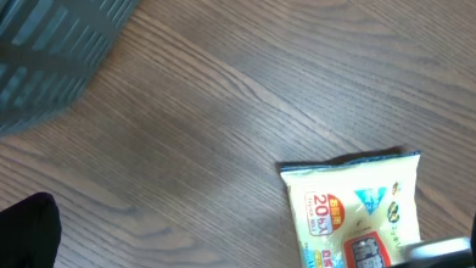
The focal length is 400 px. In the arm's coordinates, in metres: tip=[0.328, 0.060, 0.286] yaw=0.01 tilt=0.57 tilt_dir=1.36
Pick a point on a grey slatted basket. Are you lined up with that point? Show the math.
Grey slatted basket: pixel (3, 3)
Going straight down, the gripper lands at: (214, 141)
Gap right in the picture ≈ -0.081 m
Gap up in the picture ≈ 0.062 m
Picture right, in the arm's axes = (cos(yaw), sin(yaw)) = (cos(0.01), sin(0.01)) = (1.000, 0.010)
Picture up, in the arm's axes = (-sin(yaw), cos(yaw)) = (-0.010, 1.000)
Move = gap right × picture right + gap up × picture up = -0.081 × (1.000, 0.010) + 0.062 × (-0.010, 1.000) = (-0.082, 0.061) m
Goal = tip + move = (0.328, 0.060) + (-0.082, 0.061) = (0.246, 0.121) m
Length of the move = √((-0.082)² + 0.061²) = 0.102 m
Lined up (within 0.02 m)? 0.102 ≥ 0.02, so no
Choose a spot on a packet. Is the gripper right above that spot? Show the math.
Packet: pixel (353, 210)
Going straight down, the gripper lands at: (214, 141)
Gap right in the picture ≈ 0.137 m
Gap up in the picture ≈ -0.065 m
Picture right, in the arm's axes = (cos(yaw), sin(yaw)) = (cos(0.01), sin(0.01)) = (1.000, 0.010)
Picture up, in the arm's axes = (-sin(yaw), cos(yaw)) = (-0.010, 1.000)
Move = gap right × picture right + gap up × picture up = 0.137 × (1.000, 0.010) + (-0.065) × (-0.010, 1.000) = (0.138, -0.064) m
Goal = tip + move = (0.328, 0.060) + (0.138, -0.064) = (0.466, -0.004) m
Length of the move = √(0.138² + (-0.064)²) = 0.152 m
Lined up (within 0.02 m)? 0.152 ≥ 0.02, so no
